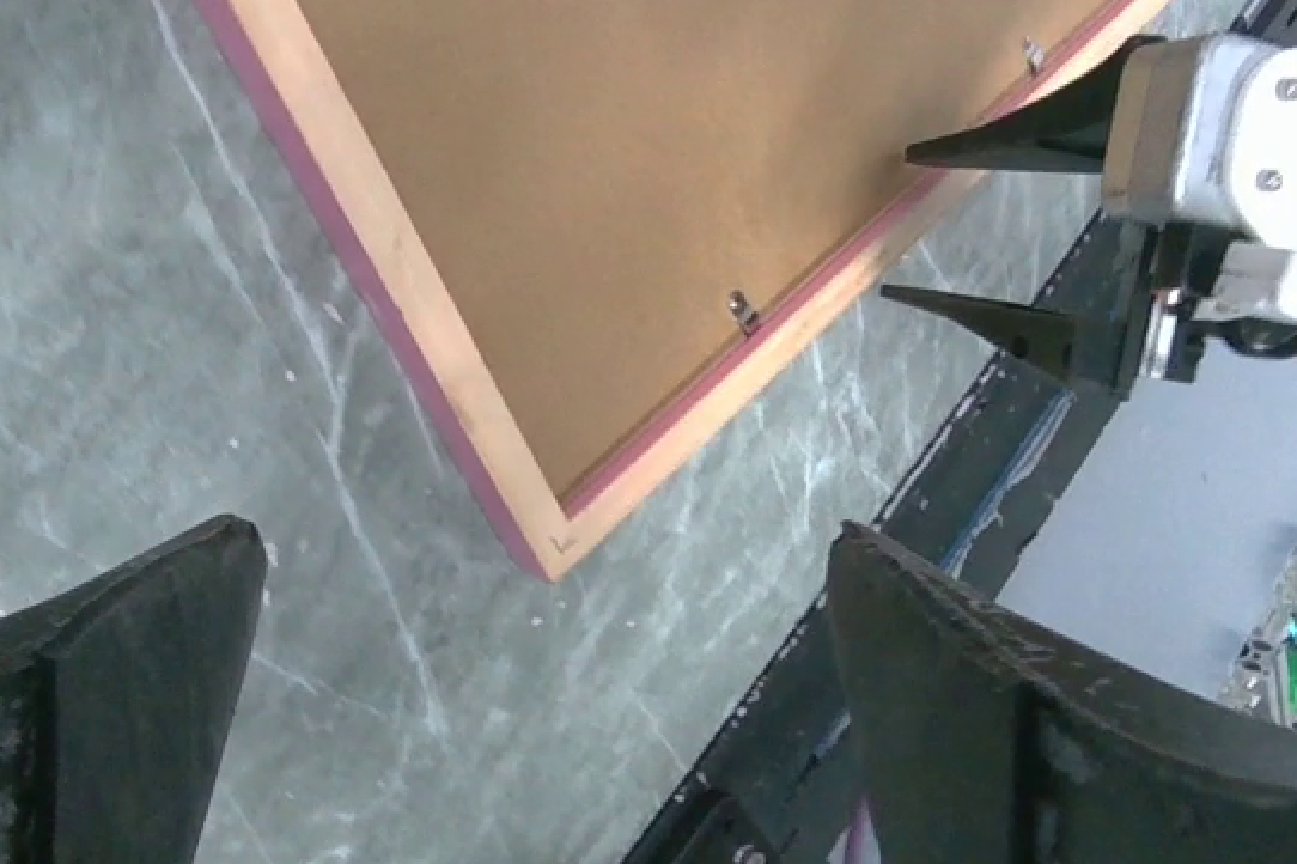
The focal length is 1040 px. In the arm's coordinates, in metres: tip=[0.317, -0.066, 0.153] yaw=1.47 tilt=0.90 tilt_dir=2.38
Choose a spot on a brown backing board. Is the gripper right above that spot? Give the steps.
Brown backing board: pixel (609, 49)
Going straight down, the gripper lands at: (209, 379)
Gap right in the image ≈ 0.126 m
Gap up in the image ≈ 0.090 m
Image right, in the arm's axes = (cos(yaw), sin(yaw)) = (cos(1.47), sin(1.47)) = (0.101, 0.995)
Image up, in the arm's axes = (-sin(yaw), cos(yaw)) = (-0.995, 0.101)
Move = gap right × image right + gap up × image up = 0.126 × (0.101, 0.995) + 0.090 × (-0.995, 0.101) = (-0.077, 0.134) m
Target = tip + move = (0.317, -0.066) + (-0.077, 0.134) = (0.240, 0.068) m
Distance to move = √((-0.077)² + 0.134²) = 0.155 m
Lined up (within 0.02 m)? 0.155 ≥ 0.02, so no
